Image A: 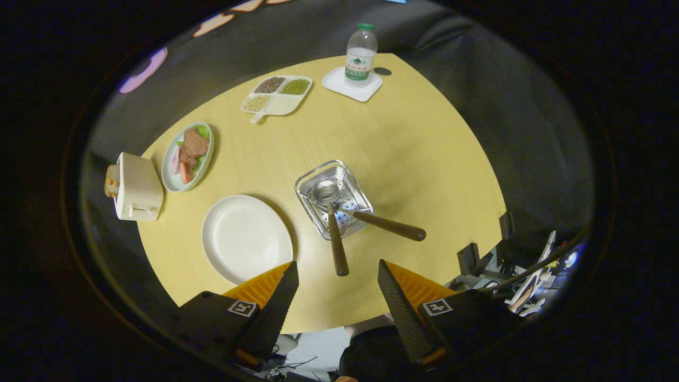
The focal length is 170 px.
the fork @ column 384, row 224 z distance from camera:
16 cm
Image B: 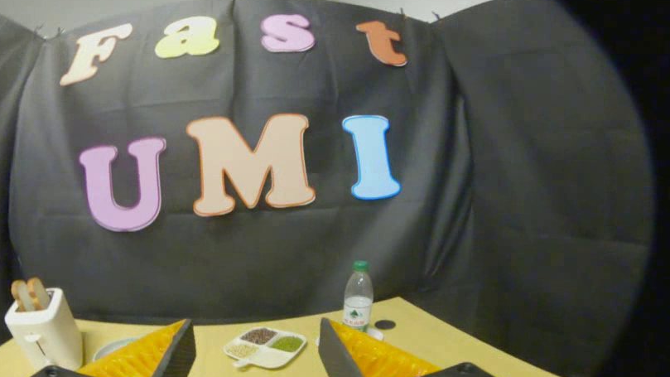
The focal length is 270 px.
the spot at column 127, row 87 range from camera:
63 cm
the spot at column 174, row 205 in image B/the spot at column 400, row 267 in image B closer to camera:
the spot at column 174, row 205 in image B
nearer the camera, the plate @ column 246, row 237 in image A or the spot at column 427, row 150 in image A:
the plate @ column 246, row 237 in image A
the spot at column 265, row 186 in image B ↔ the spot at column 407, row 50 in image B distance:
90 cm
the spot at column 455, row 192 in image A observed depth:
31 cm
